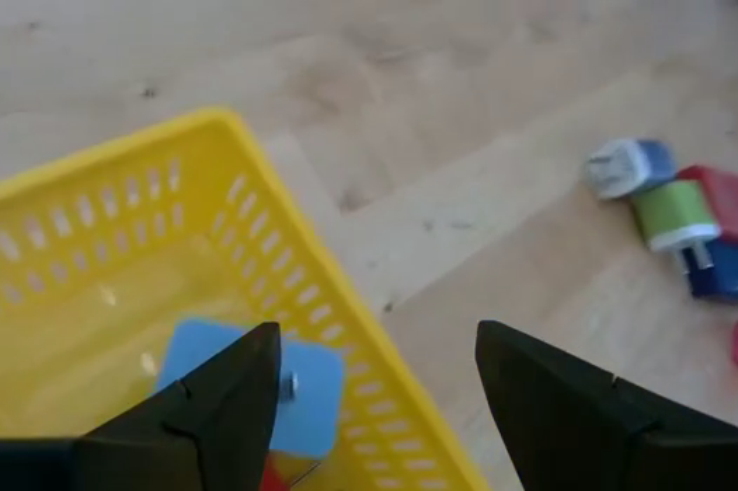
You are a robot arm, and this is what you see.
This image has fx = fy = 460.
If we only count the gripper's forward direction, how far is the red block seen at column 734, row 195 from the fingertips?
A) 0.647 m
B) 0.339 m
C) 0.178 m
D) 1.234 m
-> C)
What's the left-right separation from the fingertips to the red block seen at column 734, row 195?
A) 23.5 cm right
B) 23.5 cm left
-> A)
